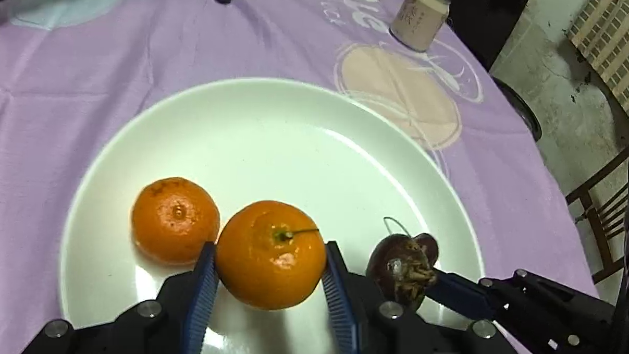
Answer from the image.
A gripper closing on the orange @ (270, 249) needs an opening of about 4 centimeters.
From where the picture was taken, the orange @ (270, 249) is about 10 centimeters away.
